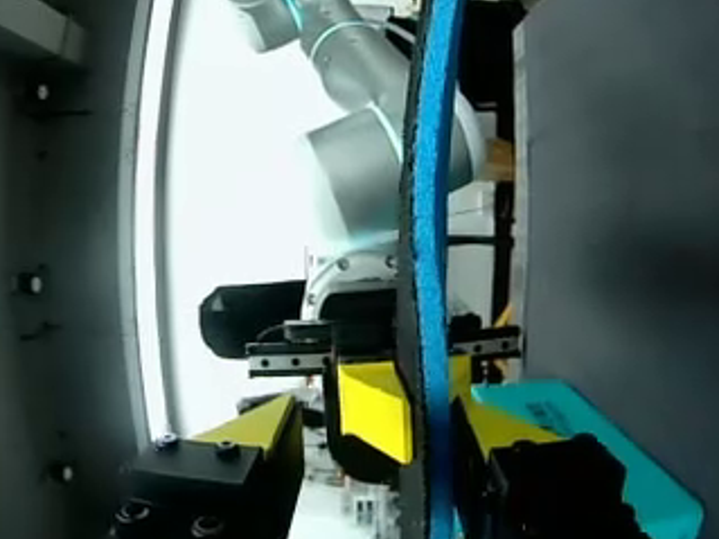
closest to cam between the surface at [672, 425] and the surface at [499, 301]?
Should be the surface at [672, 425].
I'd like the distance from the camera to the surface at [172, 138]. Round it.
3.2 metres.
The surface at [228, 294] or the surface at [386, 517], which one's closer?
It looks like the surface at [228, 294] is nearer.
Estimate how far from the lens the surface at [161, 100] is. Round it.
3.0 metres from the camera.
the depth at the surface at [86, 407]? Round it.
Its depth is about 3.1 metres.
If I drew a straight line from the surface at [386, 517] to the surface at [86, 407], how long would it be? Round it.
Straight line: 2.3 metres.
